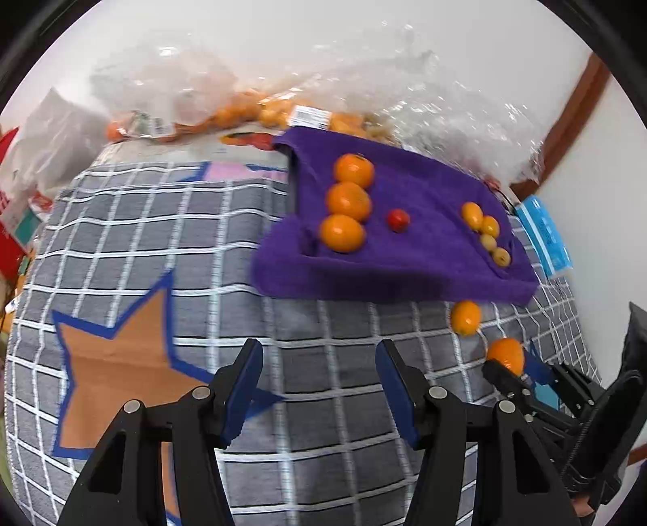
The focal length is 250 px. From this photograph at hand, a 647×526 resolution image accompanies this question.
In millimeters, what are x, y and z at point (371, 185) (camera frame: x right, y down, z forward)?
(62, -114, 279)

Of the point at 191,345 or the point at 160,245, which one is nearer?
the point at 191,345

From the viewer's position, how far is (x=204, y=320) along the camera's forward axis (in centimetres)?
15.5

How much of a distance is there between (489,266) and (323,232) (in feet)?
0.74

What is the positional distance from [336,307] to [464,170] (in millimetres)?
356

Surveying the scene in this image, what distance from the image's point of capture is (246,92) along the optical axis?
30.2 cm

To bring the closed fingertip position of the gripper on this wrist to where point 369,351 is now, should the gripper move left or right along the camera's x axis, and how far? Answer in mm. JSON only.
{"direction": "right", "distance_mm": 38}

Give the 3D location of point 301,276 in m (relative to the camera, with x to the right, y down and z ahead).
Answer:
(-0.012, -0.003, 0.168)

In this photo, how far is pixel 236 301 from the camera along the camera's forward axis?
0.545 ft

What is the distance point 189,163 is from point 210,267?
0.490ft

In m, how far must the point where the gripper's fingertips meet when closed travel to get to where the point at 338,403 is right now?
0.05

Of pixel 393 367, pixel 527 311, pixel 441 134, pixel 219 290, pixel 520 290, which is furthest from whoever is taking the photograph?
pixel 441 134

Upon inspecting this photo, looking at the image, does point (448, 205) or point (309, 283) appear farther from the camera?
point (448, 205)

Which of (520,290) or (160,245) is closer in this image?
(160,245)

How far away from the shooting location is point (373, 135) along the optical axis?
1.043 ft

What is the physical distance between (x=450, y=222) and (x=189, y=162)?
0.33 meters

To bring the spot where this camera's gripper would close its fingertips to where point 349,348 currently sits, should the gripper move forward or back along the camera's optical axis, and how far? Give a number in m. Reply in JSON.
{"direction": "forward", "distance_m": 0.045}

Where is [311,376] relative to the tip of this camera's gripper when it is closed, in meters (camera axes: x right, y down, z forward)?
(-0.005, 0.028, 0.026)

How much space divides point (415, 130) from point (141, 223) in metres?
0.37

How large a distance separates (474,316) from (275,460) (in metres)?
0.20

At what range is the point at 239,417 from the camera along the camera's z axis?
0.237 feet

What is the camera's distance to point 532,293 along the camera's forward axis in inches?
9.32

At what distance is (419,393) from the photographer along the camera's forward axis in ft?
0.24

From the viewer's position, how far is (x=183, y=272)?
6.73 inches

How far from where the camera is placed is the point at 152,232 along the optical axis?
0.596 feet

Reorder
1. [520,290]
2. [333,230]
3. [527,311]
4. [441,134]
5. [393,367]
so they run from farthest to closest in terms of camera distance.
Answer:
1. [441,134]
2. [527,311]
3. [520,290]
4. [333,230]
5. [393,367]

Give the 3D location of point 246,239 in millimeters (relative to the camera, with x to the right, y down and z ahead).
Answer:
(-59, -34, 193)
